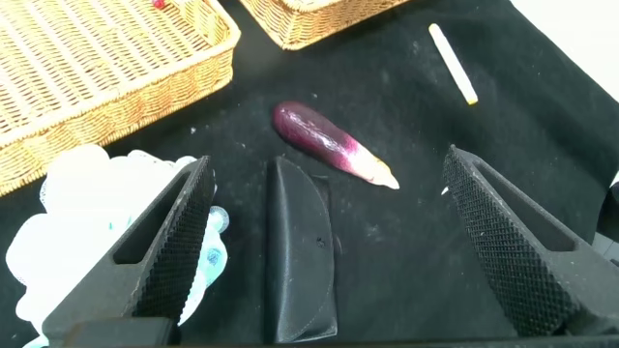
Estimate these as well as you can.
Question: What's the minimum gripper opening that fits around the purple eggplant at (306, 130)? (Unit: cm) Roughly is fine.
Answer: 4 cm

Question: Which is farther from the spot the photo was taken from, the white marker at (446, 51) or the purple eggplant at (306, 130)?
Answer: The white marker

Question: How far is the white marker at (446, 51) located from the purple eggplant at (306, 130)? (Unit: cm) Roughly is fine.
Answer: 32 cm

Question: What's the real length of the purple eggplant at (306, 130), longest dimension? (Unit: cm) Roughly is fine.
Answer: 16 cm

